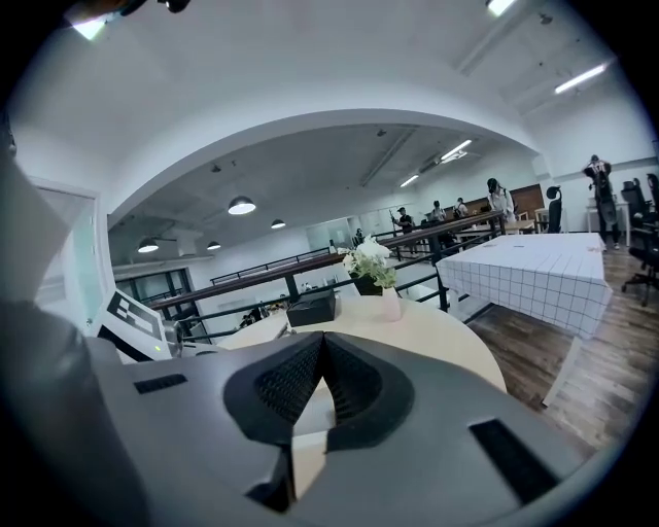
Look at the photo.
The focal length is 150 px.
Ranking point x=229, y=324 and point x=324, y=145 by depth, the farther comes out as point x=229, y=324.
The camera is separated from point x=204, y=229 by 16.5 ft.
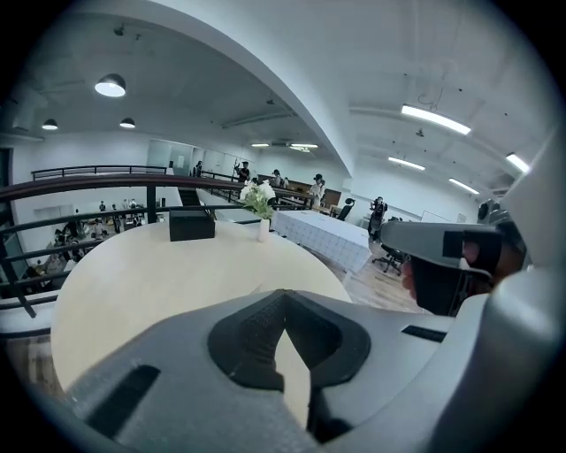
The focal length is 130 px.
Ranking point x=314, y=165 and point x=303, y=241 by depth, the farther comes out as point x=314, y=165.
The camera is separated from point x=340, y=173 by 16.7 ft.
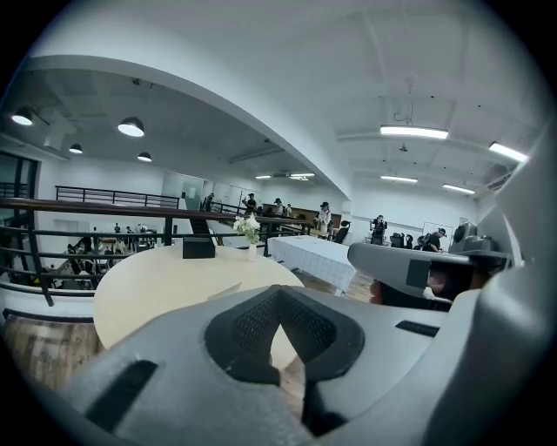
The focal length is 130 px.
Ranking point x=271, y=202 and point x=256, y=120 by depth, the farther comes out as point x=271, y=202.
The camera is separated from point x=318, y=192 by 19.0 ft.
